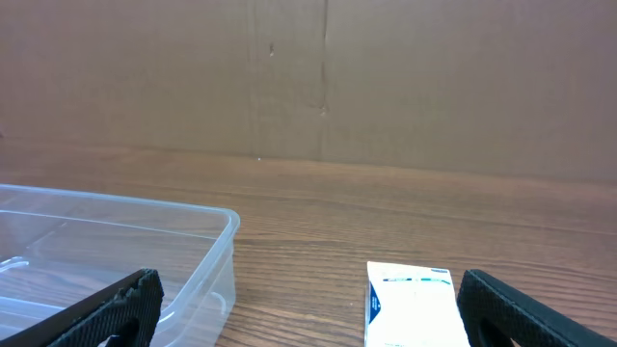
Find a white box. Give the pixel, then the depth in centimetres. (x=413, y=304), 27.1 centimeters
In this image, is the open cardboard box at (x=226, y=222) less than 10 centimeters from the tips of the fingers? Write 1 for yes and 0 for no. can't see any open cardboard box
